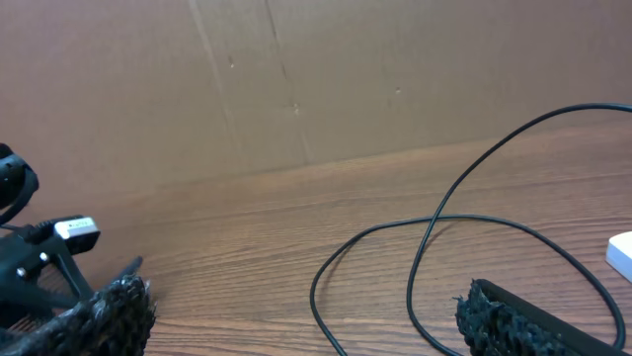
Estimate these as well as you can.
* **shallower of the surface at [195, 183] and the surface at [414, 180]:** the surface at [414, 180]
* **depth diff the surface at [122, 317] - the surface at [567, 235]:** -251mm
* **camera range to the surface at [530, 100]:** 532mm
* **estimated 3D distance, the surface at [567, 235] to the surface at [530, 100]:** 294mm
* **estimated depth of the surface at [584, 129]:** 515mm
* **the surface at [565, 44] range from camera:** 489mm
